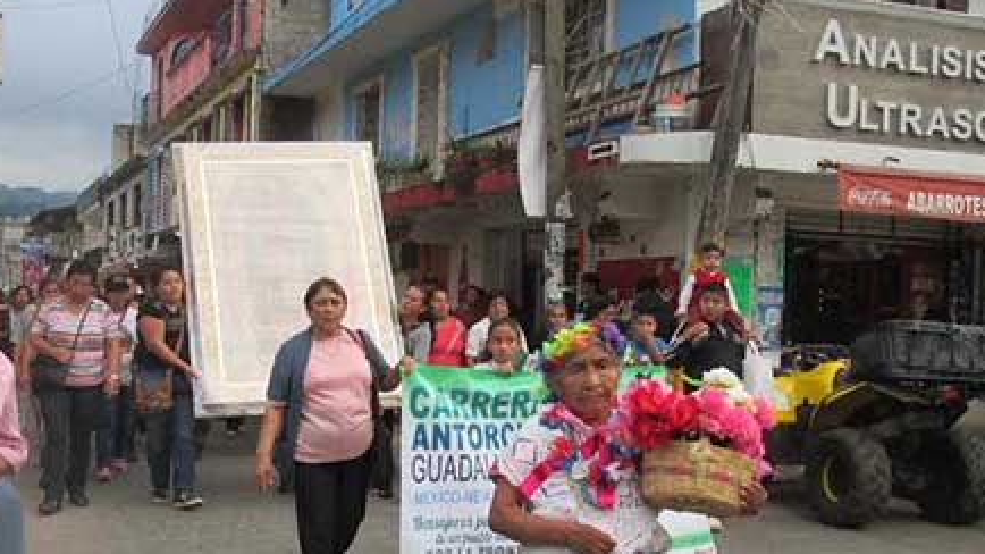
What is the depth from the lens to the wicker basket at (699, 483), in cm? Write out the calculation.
Edge pixels: (638, 468), (760, 485)
Physical size parallel to the image plane: about 33.6 cm
Size in the image = sqrt((760 - 638)^2 + (485 - 468)^2) = 123 px
Focal length: about 1200 px
Distance = focal length * physical size / size in the image = 1200 * 33.6 / 123 = 327.8 cm
